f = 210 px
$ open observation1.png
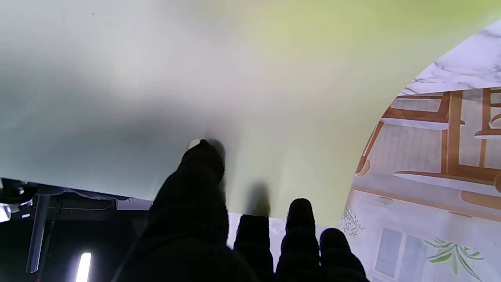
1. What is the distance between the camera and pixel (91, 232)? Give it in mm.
The depth is 4191 mm.
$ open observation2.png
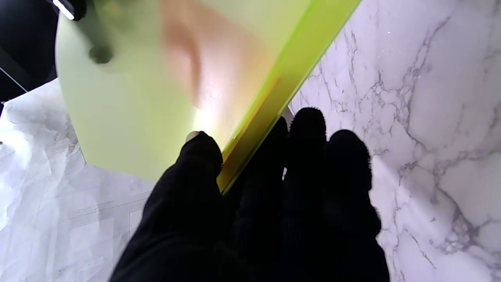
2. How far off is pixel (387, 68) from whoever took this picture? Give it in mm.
The camera is 233 mm from pixel (387, 68).
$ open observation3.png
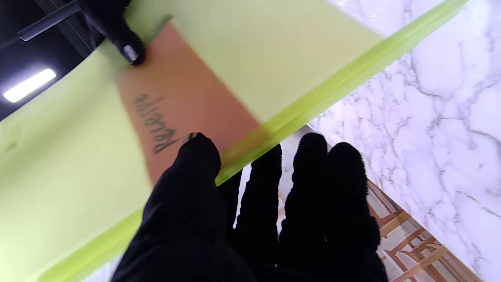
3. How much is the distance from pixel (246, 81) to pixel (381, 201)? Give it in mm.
Around 586 mm, point to point.
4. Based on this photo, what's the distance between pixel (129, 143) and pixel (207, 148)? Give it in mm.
They're about 99 mm apart.
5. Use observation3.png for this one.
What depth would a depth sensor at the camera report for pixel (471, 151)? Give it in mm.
The camera is 226 mm from pixel (471, 151).
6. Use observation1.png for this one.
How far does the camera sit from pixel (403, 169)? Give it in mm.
482 mm or so.
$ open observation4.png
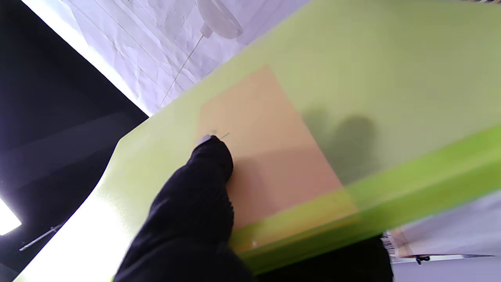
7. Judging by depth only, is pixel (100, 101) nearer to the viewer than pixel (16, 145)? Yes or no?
No.
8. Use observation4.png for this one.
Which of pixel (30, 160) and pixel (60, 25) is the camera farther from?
It's pixel (30, 160).
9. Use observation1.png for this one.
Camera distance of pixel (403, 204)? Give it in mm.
Roughly 463 mm.
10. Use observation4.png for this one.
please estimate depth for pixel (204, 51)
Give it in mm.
607 mm.
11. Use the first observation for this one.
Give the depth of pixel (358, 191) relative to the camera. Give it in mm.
Looks like 533 mm.
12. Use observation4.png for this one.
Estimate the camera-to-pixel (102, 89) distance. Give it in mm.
It's about 2571 mm away.
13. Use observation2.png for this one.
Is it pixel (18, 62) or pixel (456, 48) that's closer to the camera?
The closer one is pixel (456, 48).
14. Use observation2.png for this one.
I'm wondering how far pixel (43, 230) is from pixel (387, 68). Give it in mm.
Around 875 mm, point to point.
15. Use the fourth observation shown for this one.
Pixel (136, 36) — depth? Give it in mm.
That's 653 mm.
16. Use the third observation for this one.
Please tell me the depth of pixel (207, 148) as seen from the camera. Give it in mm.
Roughly 96 mm from the viewpoint.
